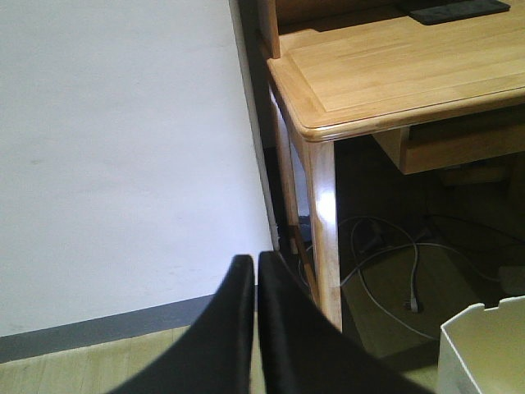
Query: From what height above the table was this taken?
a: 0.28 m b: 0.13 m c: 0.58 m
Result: a
